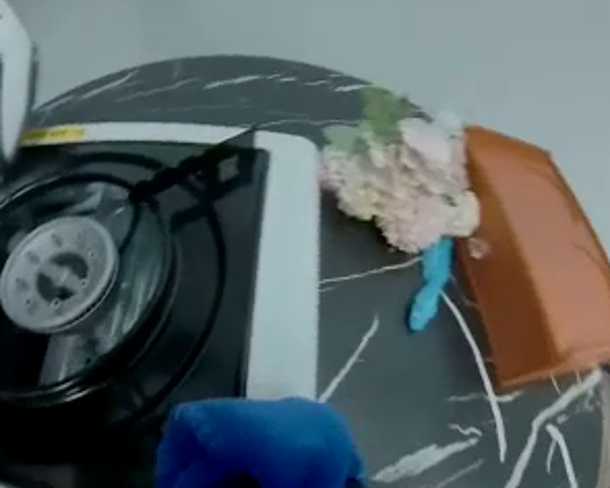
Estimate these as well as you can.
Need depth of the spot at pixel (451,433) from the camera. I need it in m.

around 0.199 meters

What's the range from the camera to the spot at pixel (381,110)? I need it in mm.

around 308 millimeters

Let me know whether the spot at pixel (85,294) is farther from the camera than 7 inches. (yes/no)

no

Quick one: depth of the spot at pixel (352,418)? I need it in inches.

around 7.7 inches

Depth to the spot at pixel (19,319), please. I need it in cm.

around 12.5 centimeters

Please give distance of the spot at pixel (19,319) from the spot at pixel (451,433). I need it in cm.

around 29.6 centimeters

